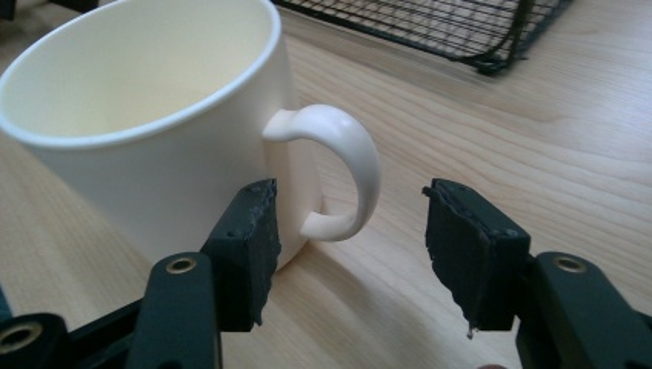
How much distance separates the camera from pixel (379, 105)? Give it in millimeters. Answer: 207 millimeters
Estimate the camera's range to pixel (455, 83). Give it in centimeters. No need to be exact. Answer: 21 centimeters
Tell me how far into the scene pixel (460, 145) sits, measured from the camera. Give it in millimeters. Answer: 179 millimeters
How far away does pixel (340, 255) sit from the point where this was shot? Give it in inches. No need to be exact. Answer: 6 inches
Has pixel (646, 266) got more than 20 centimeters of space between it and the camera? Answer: no
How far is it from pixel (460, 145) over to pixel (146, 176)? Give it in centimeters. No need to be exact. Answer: 15 centimeters
